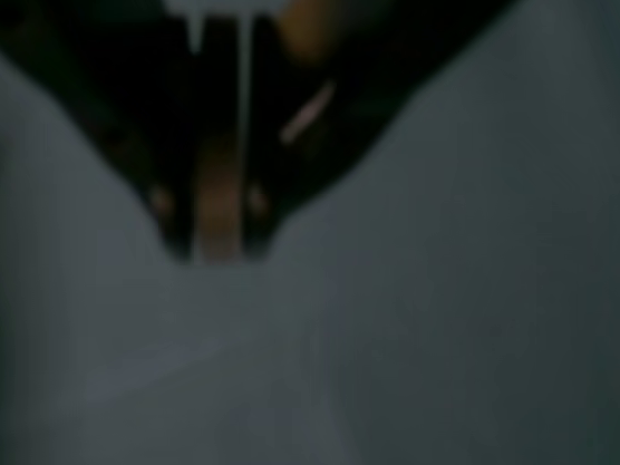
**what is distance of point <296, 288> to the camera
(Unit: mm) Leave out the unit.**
219

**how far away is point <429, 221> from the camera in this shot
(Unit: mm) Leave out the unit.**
223

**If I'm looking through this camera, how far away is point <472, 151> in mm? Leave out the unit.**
222

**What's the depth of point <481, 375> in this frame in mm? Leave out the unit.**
228

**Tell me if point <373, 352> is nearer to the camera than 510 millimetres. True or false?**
True

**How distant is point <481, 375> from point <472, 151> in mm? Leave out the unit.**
80

